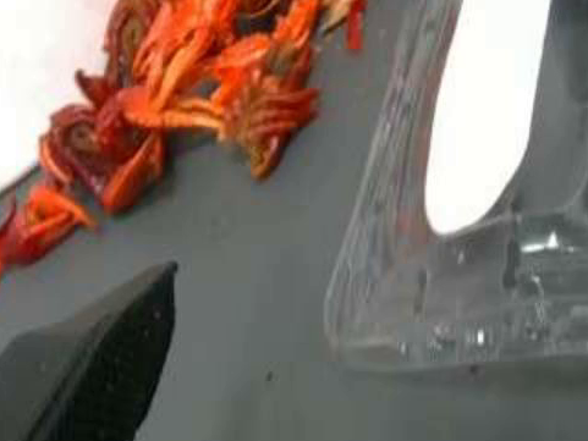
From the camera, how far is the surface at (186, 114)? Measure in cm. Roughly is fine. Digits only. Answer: 25
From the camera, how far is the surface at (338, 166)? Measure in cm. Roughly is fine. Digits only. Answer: 21
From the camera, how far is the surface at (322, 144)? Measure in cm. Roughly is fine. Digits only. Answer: 22
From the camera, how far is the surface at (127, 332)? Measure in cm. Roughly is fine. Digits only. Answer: 10
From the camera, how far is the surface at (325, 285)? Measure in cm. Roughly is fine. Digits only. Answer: 18
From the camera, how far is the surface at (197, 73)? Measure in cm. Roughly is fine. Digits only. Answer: 25
